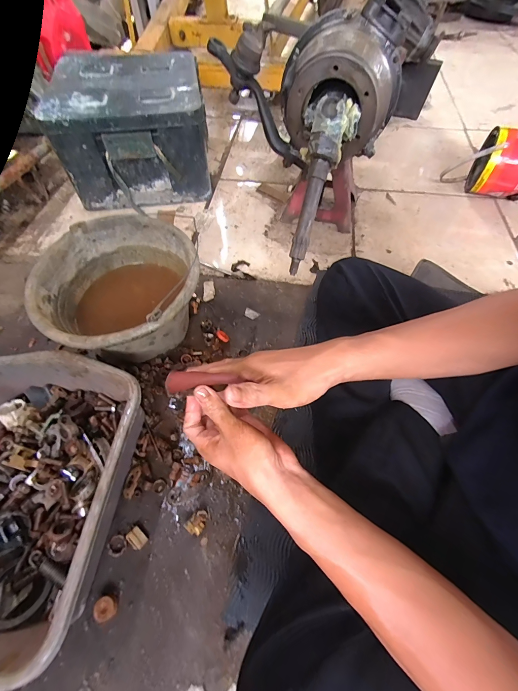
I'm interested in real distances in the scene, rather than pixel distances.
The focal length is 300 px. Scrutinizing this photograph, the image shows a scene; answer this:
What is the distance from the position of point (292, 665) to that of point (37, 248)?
3.003 ft

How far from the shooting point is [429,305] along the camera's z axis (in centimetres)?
44.3

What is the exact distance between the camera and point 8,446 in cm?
42.8

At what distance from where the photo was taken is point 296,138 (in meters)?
0.520

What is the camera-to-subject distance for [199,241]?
766mm

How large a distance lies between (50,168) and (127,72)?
0.383m

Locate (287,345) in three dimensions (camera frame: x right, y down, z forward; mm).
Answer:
(56, 1, 592)

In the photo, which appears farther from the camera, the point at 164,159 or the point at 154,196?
the point at 154,196

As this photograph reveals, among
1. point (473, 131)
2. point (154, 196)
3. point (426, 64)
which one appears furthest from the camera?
point (473, 131)

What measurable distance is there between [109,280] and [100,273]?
0.062ft

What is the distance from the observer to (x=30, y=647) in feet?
1.015

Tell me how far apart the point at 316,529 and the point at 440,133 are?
1.356m

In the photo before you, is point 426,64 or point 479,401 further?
point 426,64

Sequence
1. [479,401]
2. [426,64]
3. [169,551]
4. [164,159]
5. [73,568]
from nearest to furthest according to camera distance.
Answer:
[73,568] < [479,401] < [169,551] < [164,159] < [426,64]

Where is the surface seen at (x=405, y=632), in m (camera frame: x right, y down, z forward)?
(0.110, 0.217, 0.225)

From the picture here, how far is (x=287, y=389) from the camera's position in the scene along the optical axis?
0.863 feet

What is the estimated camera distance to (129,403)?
0.402 meters

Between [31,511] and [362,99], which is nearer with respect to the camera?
[31,511]

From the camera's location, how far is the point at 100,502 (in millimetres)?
342

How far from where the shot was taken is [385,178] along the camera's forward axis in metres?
0.900

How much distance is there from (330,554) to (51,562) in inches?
14.51

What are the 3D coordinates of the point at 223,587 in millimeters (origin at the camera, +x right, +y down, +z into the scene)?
(-47, 326, 401)

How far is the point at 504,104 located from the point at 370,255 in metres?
1.013
